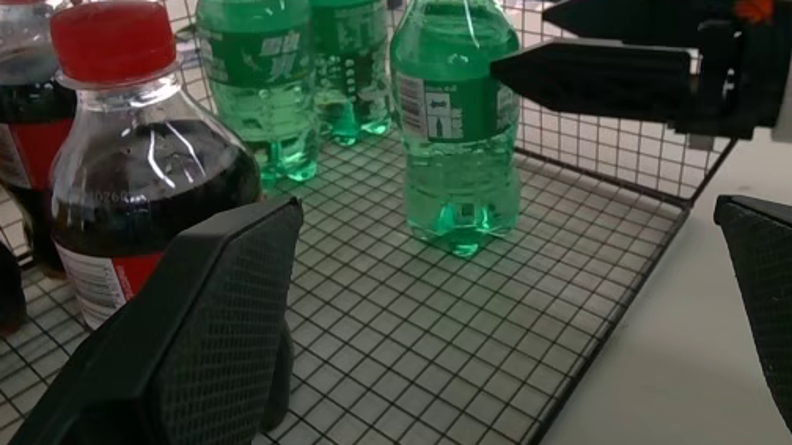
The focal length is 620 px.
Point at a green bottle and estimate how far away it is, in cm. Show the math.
Pixel: (252, 0)
Endpoints: (202, 47), (310, 38)
Size in the image = √((310 − 202)² + (47 − 38)²) = 108 px
Physical size ≈ 5.5 cm
Distance = focal length × physical size ÷ size in the image = 620 × 5.5 ÷ 108 = 31.6 cm
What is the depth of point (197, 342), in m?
0.065
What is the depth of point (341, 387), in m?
0.249
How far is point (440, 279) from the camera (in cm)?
30.6
